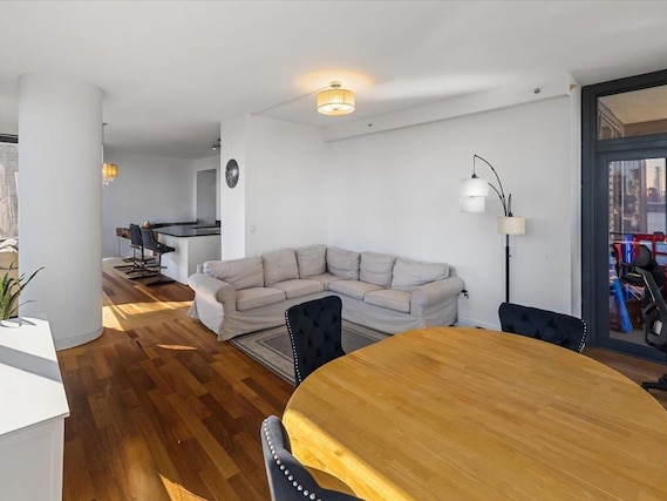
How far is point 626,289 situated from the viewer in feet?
12.1

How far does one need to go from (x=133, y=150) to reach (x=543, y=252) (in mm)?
8735

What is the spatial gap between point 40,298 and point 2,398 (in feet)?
9.18

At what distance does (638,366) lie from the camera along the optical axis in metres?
3.38

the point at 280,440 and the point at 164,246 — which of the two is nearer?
the point at 280,440

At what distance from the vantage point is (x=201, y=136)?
677 centimetres

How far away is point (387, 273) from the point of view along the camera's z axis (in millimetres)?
4883

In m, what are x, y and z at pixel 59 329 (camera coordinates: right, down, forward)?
(-2.76, 0.79, 3.74)

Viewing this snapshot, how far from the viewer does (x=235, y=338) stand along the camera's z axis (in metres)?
4.11

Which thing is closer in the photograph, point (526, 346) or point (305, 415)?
point (305, 415)

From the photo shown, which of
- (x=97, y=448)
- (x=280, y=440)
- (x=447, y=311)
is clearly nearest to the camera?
(x=280, y=440)

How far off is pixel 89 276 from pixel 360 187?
367cm

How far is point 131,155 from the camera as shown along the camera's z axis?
931 cm

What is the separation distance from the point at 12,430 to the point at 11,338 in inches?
42.3

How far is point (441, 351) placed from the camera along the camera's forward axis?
191 cm

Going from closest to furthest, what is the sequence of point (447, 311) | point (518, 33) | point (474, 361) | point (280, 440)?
point (280, 440), point (474, 361), point (518, 33), point (447, 311)

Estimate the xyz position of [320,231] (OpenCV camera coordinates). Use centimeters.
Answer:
(-21, -31, 610)

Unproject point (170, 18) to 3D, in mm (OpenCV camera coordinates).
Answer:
(-1086, -1549, 2472)

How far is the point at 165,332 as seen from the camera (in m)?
4.31

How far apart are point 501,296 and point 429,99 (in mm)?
2421

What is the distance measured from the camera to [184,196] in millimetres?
10283

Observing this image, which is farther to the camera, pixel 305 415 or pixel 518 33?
pixel 518 33

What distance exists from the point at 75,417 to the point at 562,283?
437cm
